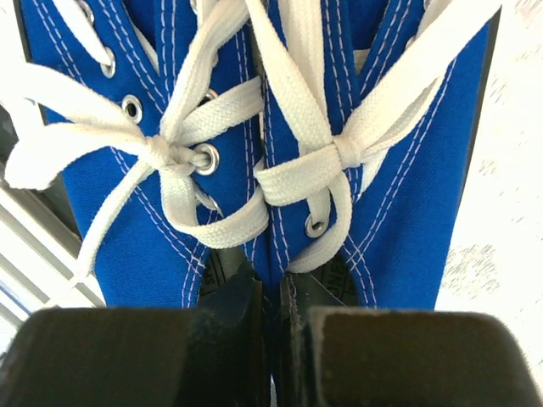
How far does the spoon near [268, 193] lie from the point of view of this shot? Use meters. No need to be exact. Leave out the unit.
Not visible
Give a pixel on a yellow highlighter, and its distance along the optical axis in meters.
Can't see any yellow highlighter
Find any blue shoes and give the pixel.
[170, 212]
